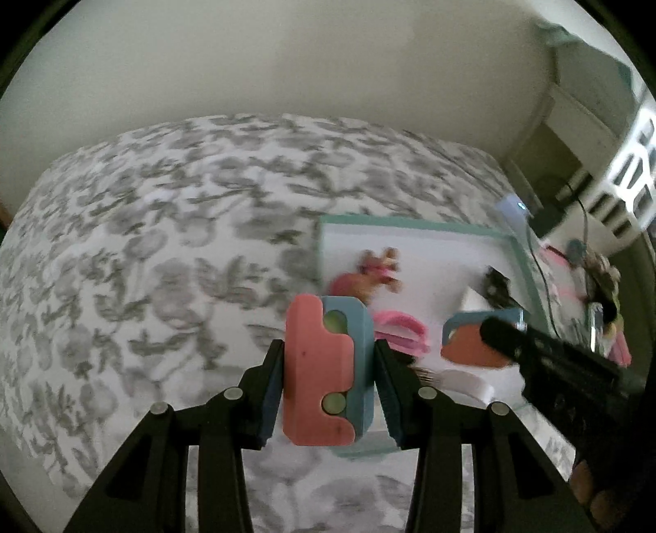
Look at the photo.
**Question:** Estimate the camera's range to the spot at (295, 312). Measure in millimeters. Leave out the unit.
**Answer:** 112

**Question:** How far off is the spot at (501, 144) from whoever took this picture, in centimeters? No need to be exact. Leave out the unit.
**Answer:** 47

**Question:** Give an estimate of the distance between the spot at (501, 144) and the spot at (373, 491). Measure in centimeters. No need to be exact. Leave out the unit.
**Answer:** 76

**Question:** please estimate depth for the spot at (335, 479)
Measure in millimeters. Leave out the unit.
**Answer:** 173

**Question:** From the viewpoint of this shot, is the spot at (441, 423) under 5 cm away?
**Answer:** nope

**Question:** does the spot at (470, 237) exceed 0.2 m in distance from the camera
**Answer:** yep

